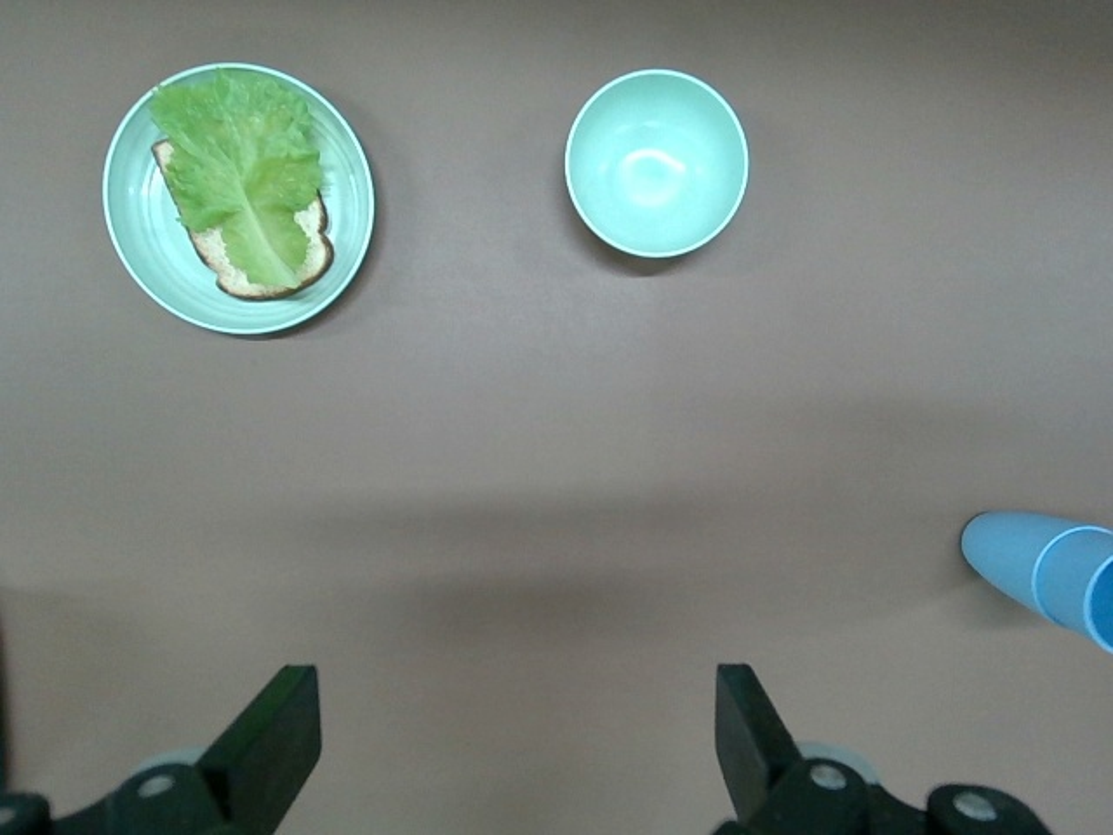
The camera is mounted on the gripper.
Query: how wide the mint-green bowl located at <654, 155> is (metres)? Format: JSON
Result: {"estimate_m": 0.133}
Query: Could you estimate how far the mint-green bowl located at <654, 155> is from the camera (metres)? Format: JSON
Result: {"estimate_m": 0.526}
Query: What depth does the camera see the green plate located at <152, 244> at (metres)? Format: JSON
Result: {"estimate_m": 0.510}
